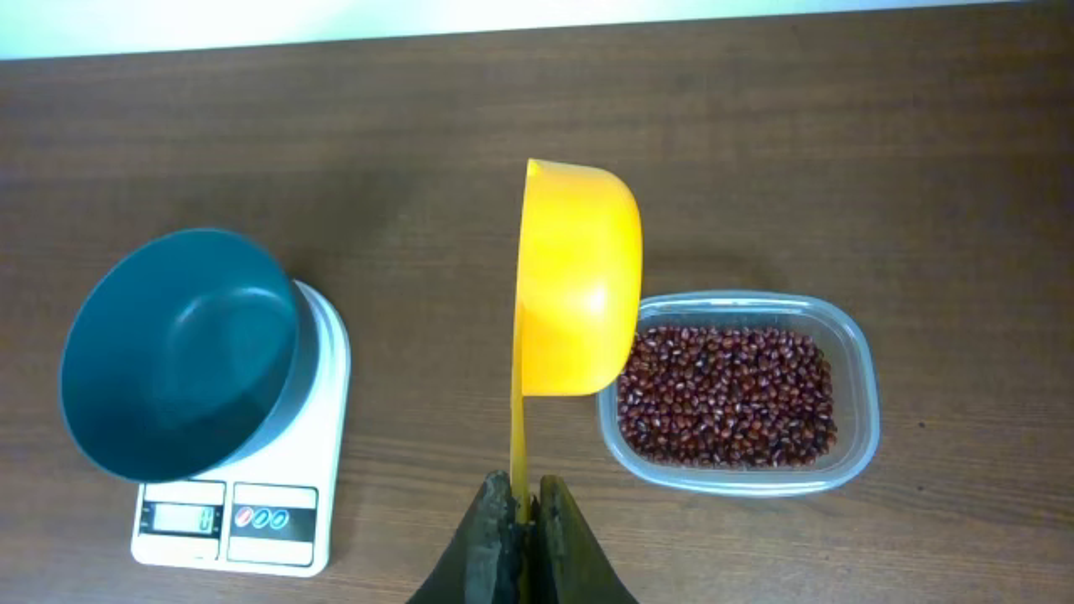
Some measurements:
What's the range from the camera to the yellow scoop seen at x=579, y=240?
Somewhere near 114 millimetres.
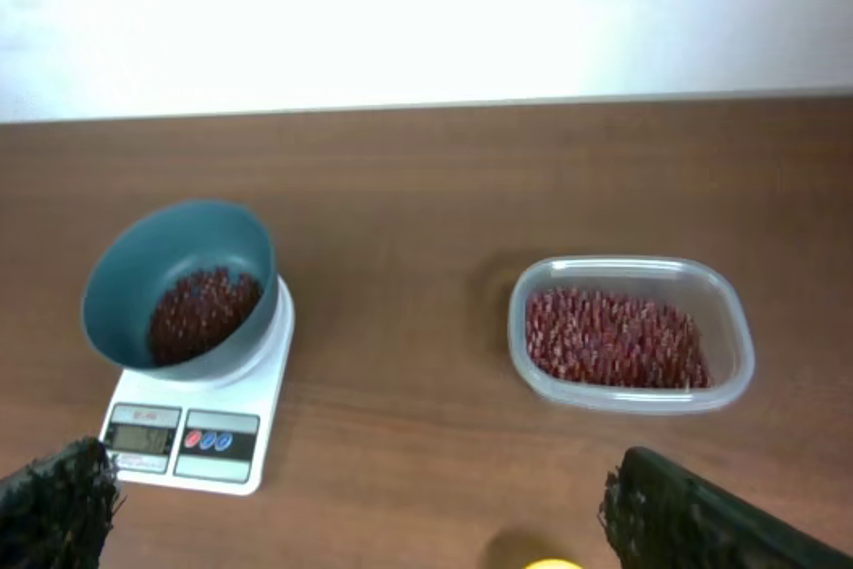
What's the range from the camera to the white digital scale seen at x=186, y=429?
Somewhere near 448 millimetres.
